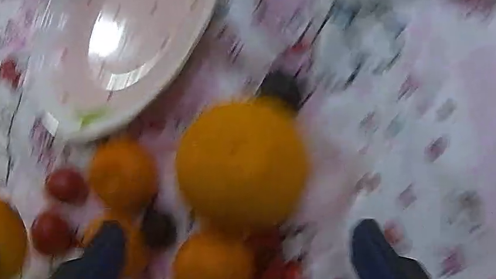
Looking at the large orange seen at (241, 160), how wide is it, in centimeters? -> 6.1
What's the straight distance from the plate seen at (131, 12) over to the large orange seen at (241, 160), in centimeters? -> 18.4
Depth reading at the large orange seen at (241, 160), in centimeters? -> 15.0
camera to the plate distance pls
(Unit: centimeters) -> 27.1
